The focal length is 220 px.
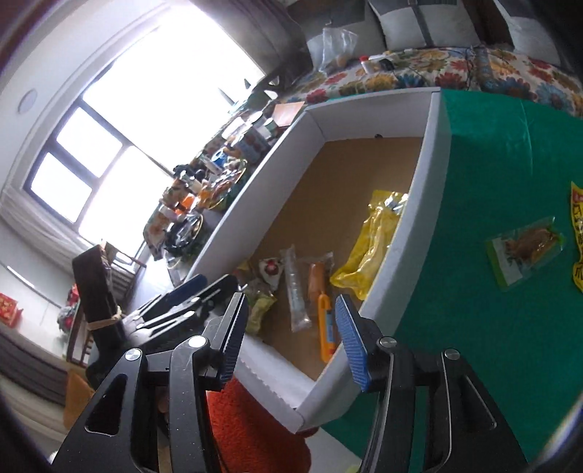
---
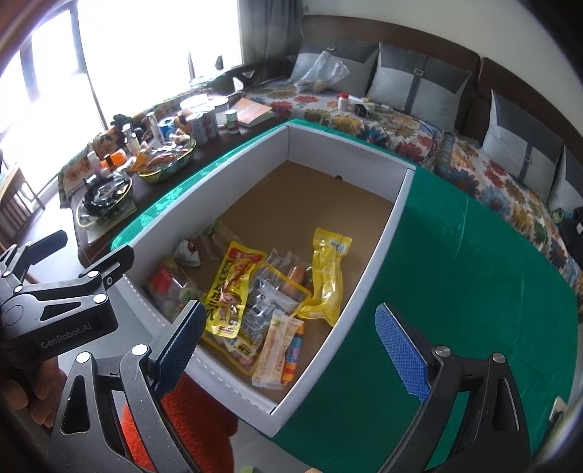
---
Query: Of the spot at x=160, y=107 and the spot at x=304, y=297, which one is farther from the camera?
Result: Comparing the spot at x=304, y=297 with the spot at x=160, y=107, the object at greater depth is the spot at x=160, y=107.
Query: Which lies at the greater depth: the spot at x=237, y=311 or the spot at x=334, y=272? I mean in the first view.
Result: Between the spot at x=334, y=272 and the spot at x=237, y=311, the one that lies farther from the camera is the spot at x=334, y=272.
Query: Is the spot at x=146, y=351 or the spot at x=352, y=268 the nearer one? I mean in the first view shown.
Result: Of the spot at x=146, y=351 and the spot at x=352, y=268, the camera is closer to the spot at x=146, y=351.
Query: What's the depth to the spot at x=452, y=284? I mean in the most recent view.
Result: From the lens, the spot at x=452, y=284 is about 13.3 inches away.
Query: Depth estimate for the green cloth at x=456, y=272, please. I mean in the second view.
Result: As far as I can tell, the green cloth at x=456, y=272 is 13.8 inches from the camera.
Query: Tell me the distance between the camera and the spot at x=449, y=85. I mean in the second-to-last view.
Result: The distance between the camera and the spot at x=449, y=85 comes out to 19.2 inches.
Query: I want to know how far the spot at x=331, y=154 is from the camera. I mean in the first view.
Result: The scene depth at the spot at x=331, y=154 is 18.0 inches.
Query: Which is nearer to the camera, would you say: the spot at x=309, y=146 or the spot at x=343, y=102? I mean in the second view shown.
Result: From the camera's viewpoint, the closer of the spot at x=309, y=146 and the spot at x=343, y=102 is the spot at x=309, y=146.
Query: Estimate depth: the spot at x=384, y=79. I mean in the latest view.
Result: The spot at x=384, y=79 lies at roughly 38.1 inches from the camera.
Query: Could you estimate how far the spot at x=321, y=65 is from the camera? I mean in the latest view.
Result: Along the camera's viewing axis, the spot at x=321, y=65 is 42.4 inches out.
